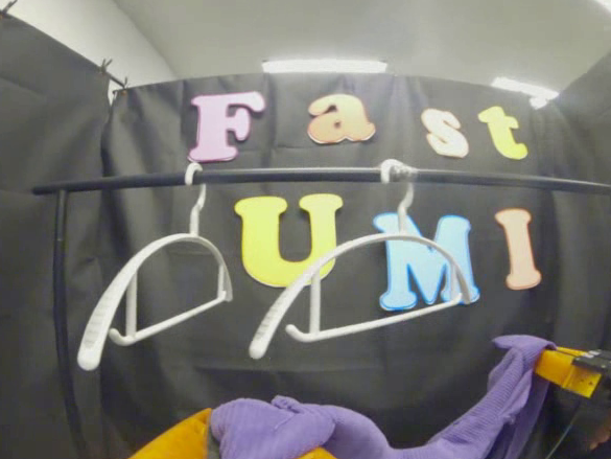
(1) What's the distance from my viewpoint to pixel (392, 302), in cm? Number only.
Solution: 87.5
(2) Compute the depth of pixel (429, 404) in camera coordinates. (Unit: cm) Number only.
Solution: 74.6
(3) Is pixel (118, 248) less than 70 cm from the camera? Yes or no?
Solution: No.
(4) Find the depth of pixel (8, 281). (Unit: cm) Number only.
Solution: 64.7
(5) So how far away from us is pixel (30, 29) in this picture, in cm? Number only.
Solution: 69.2
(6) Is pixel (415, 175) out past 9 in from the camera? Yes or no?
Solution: Yes.
